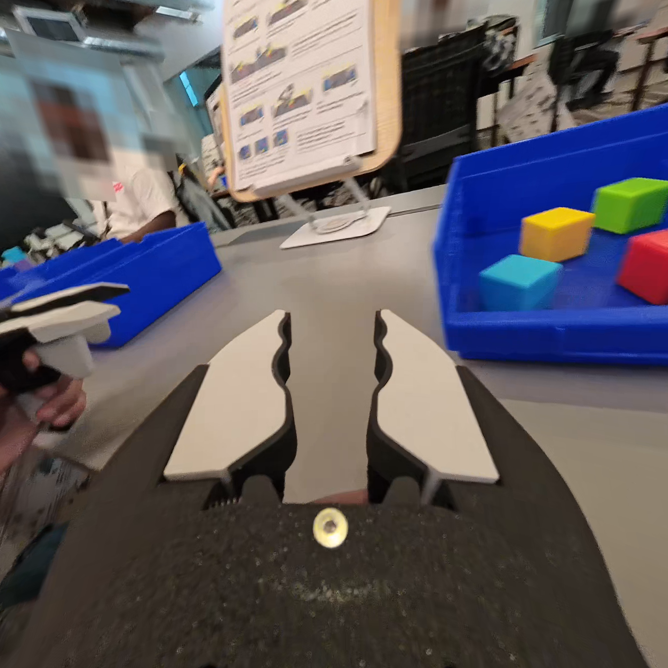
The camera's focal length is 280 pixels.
- the spot at [48, 345] depth (from camera): 8.9 inches
- the spot at [48, 345] → the spot at [652, 157] length: 24.0 inches
- the spot at [600, 467] camera distance: 5.8 inches
- estimated 3D distance, the spot at [600, 467] to the spot at [545, 168]: 13.8 inches
- camera depth of the spot at [652, 157]: 11.8 inches
